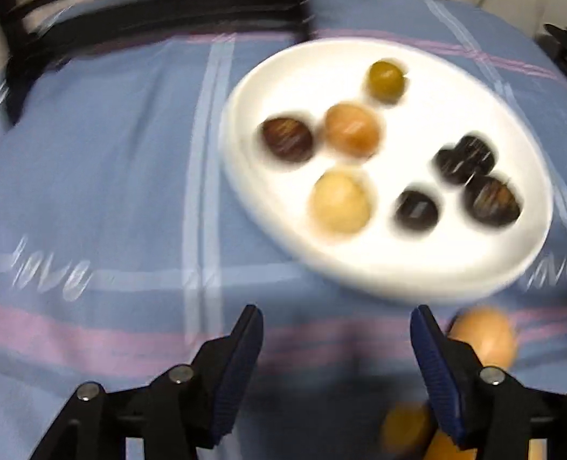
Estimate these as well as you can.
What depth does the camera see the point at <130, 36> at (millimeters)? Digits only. 298
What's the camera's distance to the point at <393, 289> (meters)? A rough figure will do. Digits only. 0.16
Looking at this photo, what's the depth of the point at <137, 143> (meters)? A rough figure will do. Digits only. 0.24
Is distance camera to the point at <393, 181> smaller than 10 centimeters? Nope
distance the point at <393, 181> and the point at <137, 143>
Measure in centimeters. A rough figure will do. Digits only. 20
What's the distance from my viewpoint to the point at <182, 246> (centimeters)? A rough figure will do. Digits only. 20
